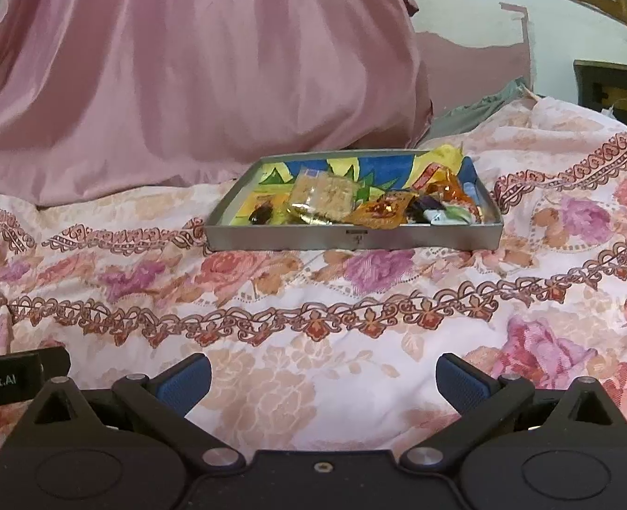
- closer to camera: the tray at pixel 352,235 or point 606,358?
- Point 606,358.
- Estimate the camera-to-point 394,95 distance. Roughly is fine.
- Around 61 cm.
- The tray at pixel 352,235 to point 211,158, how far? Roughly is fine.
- Around 47 cm.
